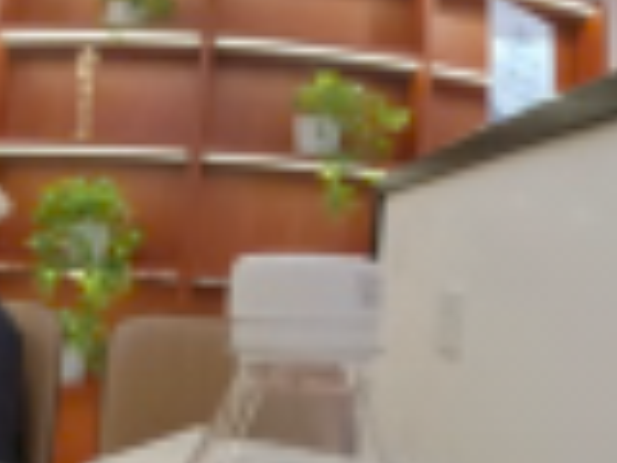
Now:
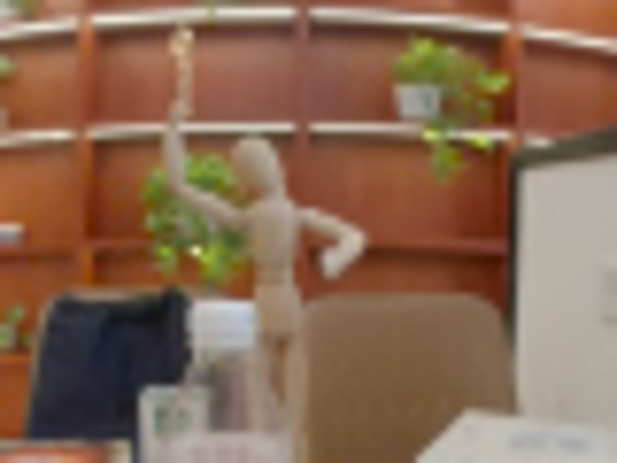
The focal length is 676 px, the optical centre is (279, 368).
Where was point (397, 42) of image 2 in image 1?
[302, 74]
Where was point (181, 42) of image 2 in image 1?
[86, 63]
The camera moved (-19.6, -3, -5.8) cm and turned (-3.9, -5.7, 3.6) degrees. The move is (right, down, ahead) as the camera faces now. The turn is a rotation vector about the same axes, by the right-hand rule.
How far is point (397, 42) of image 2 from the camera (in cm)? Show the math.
Same point in image 1: (302, 74)
Lens distortion: too large to triangulate
Depth ≈ 232.0 cm
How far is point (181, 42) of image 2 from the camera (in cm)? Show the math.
Same point in image 1: (86, 63)
Lens distortion: too large to triangulate
Depth ≈ 220.8 cm
